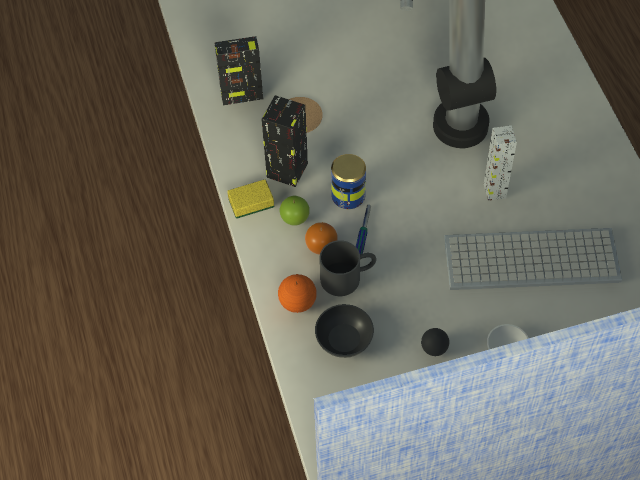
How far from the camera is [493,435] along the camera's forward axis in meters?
2.112

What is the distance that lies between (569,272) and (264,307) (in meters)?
0.639

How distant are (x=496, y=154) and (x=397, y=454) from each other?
0.786 m

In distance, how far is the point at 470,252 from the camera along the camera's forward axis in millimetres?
2638

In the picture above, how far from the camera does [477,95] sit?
2.678 metres

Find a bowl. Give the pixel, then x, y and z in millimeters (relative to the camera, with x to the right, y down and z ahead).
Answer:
(344, 330), at (50, 185, 2557)

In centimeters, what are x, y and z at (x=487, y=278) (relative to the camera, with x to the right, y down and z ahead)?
(34.8, 8.0, 260.3)

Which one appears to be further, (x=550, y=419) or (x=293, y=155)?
(x=293, y=155)

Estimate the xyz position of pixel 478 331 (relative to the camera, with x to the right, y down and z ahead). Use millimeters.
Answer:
(323, 187, 2555)

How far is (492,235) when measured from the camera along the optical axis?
2.663 m

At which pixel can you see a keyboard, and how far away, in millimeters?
[532,259], 2629 millimeters

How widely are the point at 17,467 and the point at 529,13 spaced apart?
1.728 m

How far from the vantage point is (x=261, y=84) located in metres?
2.845

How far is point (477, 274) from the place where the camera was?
261.2cm

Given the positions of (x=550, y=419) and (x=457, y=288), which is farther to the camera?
(x=457, y=288)

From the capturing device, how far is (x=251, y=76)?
281.6 centimetres

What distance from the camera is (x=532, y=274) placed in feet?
8.551

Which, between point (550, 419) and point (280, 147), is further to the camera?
point (280, 147)

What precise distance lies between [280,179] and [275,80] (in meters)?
0.292
